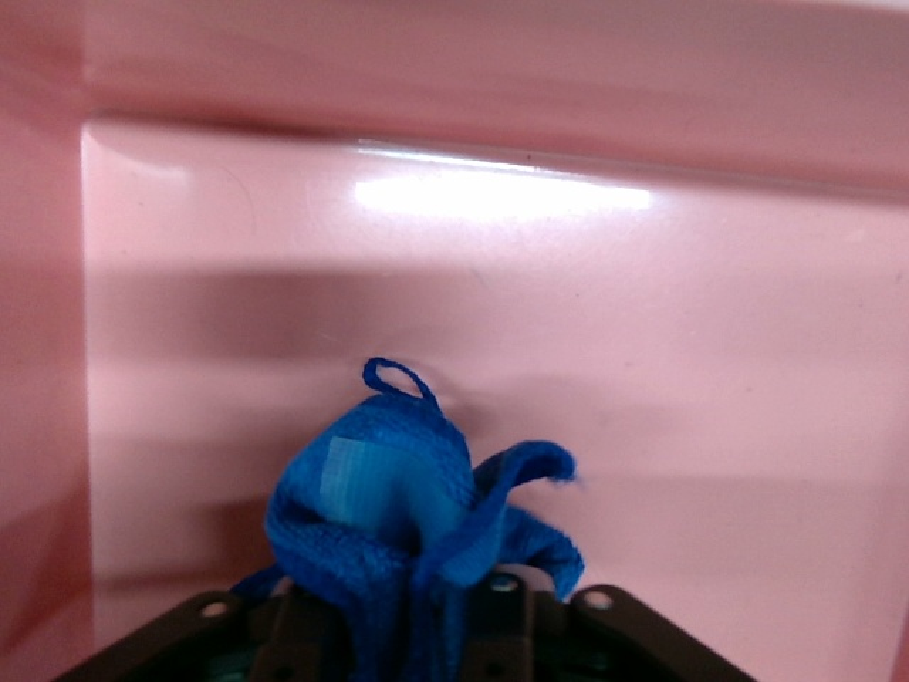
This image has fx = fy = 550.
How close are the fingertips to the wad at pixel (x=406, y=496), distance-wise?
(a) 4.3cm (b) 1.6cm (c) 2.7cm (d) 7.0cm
a
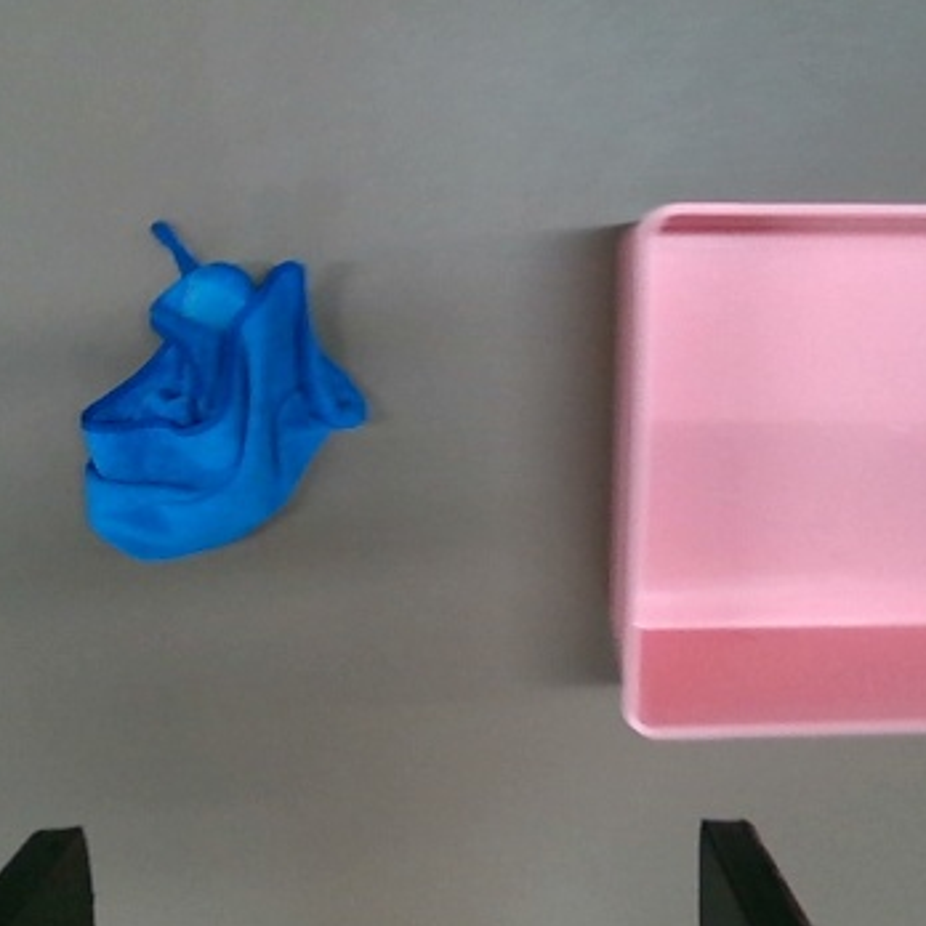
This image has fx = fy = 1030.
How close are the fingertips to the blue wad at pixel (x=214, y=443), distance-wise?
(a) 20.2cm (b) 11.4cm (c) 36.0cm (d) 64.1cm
c
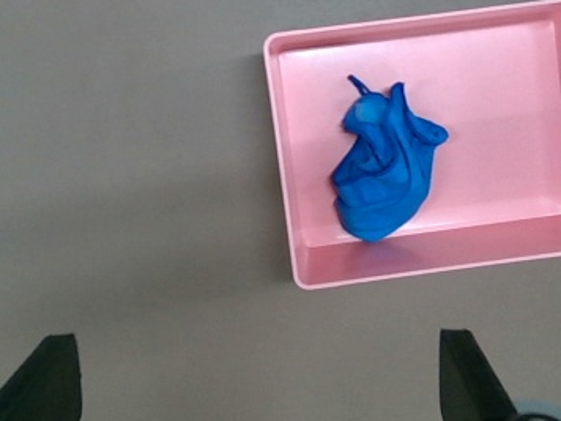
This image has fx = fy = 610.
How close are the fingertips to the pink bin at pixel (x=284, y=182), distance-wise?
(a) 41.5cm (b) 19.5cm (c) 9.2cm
a
